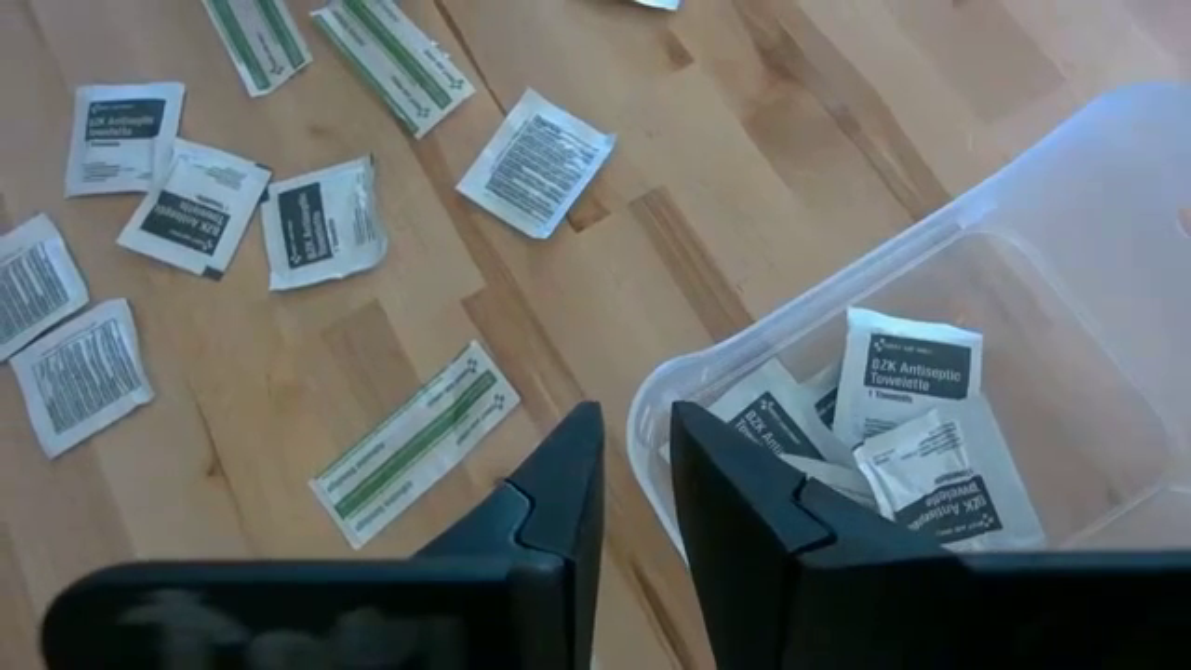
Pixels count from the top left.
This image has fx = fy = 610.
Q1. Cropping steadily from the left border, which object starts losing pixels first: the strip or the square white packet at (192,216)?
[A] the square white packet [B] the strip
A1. A

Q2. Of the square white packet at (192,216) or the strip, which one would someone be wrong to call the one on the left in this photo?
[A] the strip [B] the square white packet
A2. A

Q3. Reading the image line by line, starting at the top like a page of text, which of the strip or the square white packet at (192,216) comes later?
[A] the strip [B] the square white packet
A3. A

